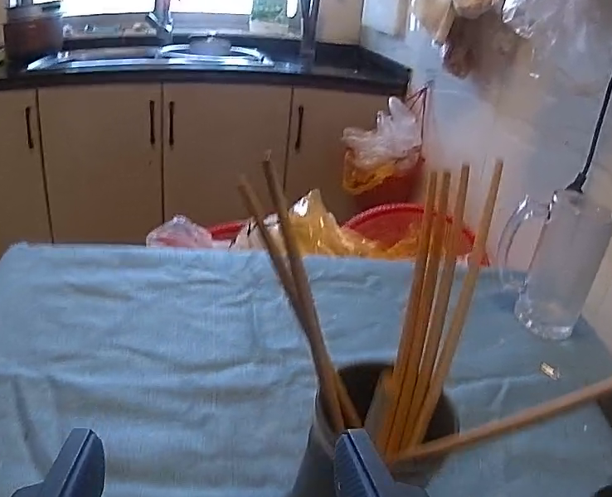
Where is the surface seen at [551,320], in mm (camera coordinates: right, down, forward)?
(285, 73, 534)

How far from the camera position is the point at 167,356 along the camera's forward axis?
1.356 feet

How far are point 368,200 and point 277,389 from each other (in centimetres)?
105.5

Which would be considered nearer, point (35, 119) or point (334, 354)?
point (334, 354)

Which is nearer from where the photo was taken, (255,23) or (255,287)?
(255,287)

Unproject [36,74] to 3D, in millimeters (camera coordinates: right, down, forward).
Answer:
(-742, -522, 1256)

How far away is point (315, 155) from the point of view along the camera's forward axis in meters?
1.52

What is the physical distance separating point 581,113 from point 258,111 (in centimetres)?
92.5

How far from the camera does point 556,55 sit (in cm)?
66.2

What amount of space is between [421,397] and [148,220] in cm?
138.0

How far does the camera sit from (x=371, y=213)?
1050mm

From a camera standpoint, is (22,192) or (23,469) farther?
(22,192)

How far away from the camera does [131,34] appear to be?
1.73 m

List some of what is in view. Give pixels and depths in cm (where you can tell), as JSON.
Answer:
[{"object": "dark cup", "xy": [329, 494]}, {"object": "red basin", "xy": [391, 221], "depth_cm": 105.1}, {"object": "blue-grey cloth", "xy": [159, 354], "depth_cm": 41.4}, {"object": "glass mug", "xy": [557, 271]}]

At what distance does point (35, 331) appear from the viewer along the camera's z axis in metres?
0.41

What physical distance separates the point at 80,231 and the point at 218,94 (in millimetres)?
617

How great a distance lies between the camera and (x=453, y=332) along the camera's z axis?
277 mm

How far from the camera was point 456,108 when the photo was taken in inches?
45.98
